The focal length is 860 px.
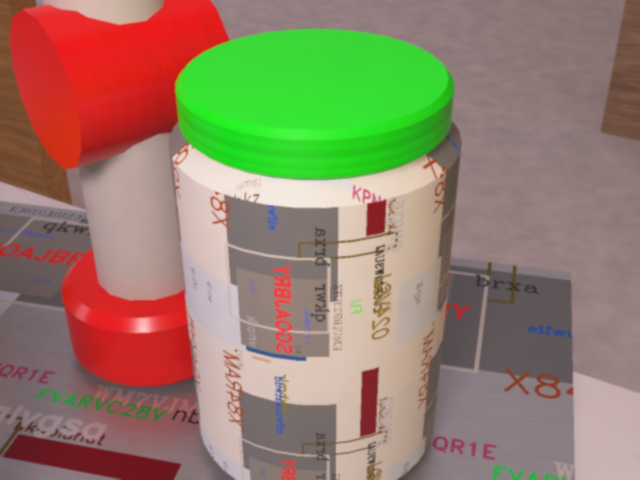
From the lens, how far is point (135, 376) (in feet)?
1.108

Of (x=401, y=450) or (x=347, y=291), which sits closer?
(x=347, y=291)

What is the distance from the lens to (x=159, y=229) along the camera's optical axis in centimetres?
32.2

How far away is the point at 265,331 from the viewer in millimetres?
252

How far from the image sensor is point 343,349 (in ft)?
0.833

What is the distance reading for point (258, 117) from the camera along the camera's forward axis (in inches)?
8.94

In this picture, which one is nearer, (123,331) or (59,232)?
(123,331)

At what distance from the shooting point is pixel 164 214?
32.0 centimetres

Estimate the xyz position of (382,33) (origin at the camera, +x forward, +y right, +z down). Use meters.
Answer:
(2.994, 0.219, -0.723)

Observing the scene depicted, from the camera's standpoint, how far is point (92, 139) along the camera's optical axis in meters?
0.282

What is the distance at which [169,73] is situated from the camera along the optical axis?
0.289 m

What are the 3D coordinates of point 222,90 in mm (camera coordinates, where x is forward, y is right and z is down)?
(242, -28, -42)

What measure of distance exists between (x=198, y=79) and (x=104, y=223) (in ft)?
0.307

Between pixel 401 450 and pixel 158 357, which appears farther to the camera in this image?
pixel 158 357

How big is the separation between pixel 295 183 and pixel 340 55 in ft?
0.190

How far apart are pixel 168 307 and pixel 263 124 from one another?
0.131m

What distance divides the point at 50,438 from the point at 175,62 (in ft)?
0.487
